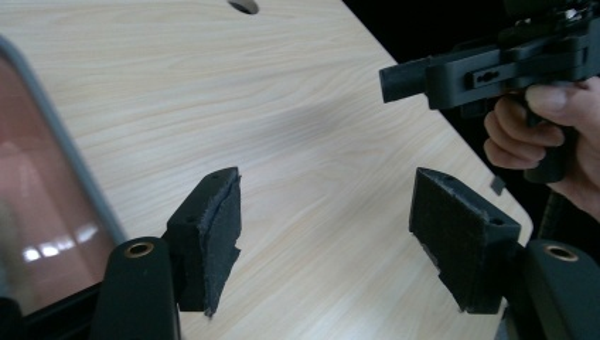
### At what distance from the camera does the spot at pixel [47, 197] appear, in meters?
0.196 meters.

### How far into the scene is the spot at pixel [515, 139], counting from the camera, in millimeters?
223 millimeters.

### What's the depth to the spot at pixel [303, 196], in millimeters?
303 millimeters.

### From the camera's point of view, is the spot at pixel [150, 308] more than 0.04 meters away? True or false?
True.

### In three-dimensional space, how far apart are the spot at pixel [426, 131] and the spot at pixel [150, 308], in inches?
19.5 inches.

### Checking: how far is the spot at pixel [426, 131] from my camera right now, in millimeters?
484 millimeters.

